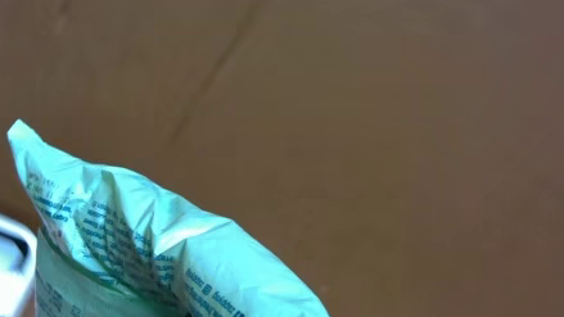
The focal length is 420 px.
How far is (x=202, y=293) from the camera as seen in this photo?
7.8 cm

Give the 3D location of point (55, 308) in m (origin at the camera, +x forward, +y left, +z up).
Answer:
(0.104, 0.061, -0.040)

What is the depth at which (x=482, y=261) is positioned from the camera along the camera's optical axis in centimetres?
36.3

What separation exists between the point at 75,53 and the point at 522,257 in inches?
14.72

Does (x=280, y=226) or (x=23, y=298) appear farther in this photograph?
(x=280, y=226)

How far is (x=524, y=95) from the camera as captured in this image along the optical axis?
0.886 ft

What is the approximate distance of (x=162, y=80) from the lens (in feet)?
0.901

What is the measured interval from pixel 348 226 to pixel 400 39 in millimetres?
158

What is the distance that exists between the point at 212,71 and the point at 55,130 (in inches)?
5.38

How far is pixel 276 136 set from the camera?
298 millimetres

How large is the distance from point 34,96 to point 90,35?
73 mm

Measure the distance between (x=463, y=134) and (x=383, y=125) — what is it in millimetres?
51

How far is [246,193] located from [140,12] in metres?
0.154

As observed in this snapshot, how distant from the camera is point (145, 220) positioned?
0.091 meters

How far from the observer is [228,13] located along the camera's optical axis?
9.70 inches

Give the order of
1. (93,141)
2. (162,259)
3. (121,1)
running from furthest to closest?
(93,141)
(121,1)
(162,259)

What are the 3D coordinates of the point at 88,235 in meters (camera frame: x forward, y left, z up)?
(0.096, 0.047, -0.019)

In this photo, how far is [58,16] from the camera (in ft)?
0.821

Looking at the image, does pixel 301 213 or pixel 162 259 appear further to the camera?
pixel 301 213

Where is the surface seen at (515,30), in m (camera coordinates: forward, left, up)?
(0.247, -0.126, 0.070)

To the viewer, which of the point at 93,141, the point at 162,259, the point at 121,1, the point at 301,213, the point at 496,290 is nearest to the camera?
the point at 162,259

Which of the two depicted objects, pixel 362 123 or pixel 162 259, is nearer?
pixel 162 259

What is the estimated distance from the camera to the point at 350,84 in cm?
27.1
